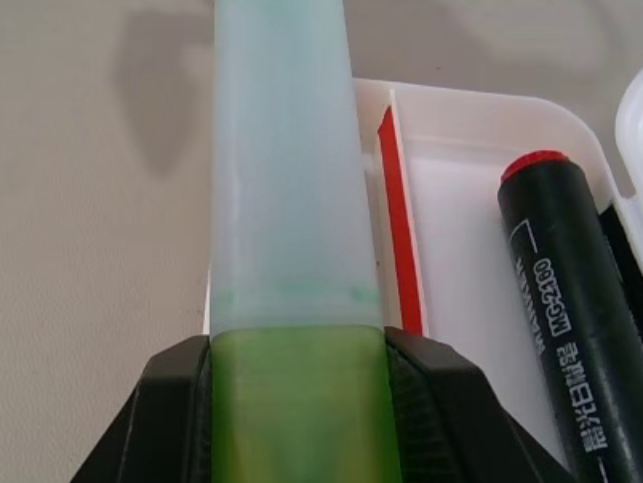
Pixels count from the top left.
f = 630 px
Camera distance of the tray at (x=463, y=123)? 17.2 cm
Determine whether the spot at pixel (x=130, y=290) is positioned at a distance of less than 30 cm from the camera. Yes
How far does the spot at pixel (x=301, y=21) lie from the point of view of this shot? 12.4 cm
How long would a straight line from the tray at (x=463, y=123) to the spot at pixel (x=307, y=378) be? 10.6 cm
